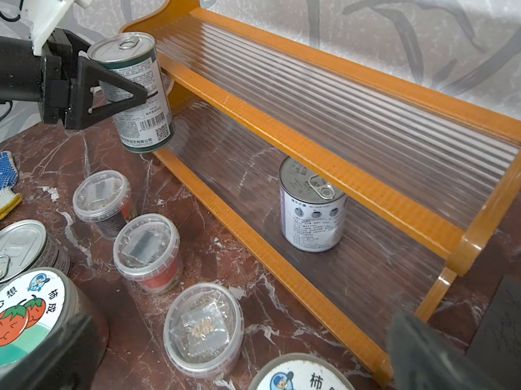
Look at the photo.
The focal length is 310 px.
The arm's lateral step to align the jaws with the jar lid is 19cm left.
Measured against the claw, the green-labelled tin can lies left.
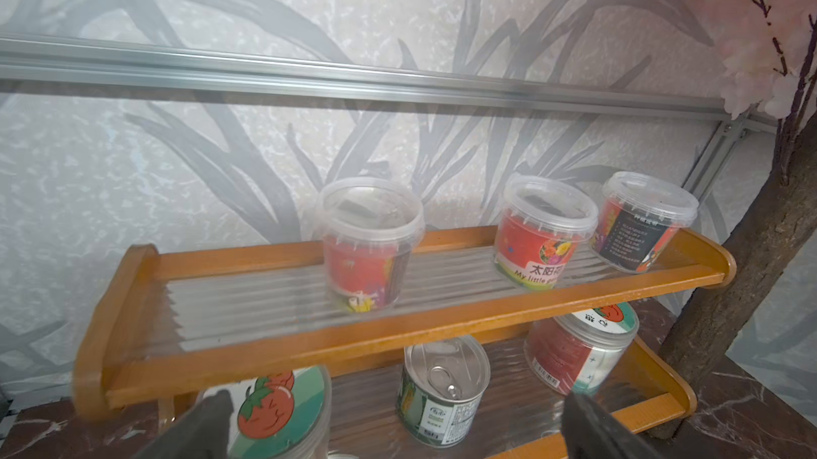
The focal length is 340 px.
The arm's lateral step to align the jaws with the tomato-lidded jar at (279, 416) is 7cm left.
